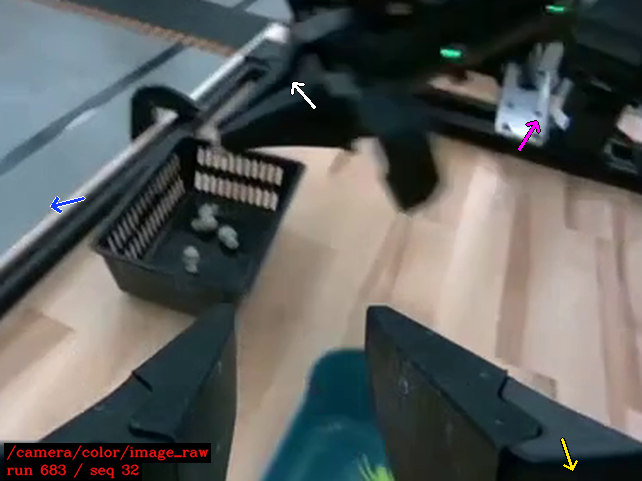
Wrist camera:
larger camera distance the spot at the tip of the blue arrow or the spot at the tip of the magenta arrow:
the spot at the tip of the blue arrow
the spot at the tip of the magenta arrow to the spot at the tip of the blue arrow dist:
149.0 cm
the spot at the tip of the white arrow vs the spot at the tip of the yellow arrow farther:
the spot at the tip of the white arrow
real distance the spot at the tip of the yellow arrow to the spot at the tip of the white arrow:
28.8 cm
